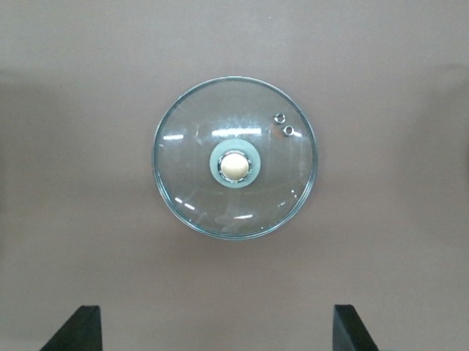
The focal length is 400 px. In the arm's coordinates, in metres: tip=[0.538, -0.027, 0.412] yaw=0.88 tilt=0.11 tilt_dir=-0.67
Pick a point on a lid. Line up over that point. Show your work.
Lid: at (234, 155)
Spot straight below the gripper: (234, 158)
Error right in the image ≈ 0.000 m
Error up in the image ≈ 0.004 m
Image right, in the arm's axes = (cos(yaw), sin(yaw)) = (cos(0.88), sin(0.88)) = (0.637, 0.771)
Image up, in the arm's axes = (-sin(yaw), cos(yaw)) = (-0.771, 0.637)
Move = error right × image right + error up × image up = 0.000 × (0.637, 0.771) + 0.004 × (-0.771, 0.637) = (-0.003, 0.003) m
Target = tip + move = (0.538, -0.027) + (-0.003, 0.003) = (0.535, -0.024) m
Distance to move = √((-0.003)² + 0.003²) = 0.004 m
Already lined up (within 0.02 m)? 0.004 < 0.02, so yes
